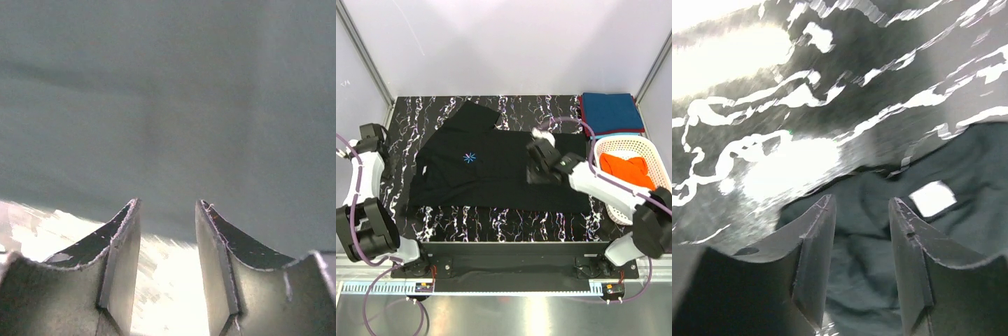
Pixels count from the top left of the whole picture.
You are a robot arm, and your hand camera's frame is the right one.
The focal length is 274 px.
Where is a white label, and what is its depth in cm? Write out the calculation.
Position in the image: (933, 198)
Edges: (918, 207), (949, 189)
Span in the image = √((949 - 918)² + (207 - 189)²) = 36 px
Real span ≈ 3.7 cm
Distance from the camera = focal length · real span / span in the image = 274 · 3.7 / 36 = 28.2 cm
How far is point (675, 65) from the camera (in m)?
0.20
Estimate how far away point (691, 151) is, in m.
0.22
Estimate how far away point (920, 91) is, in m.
0.24
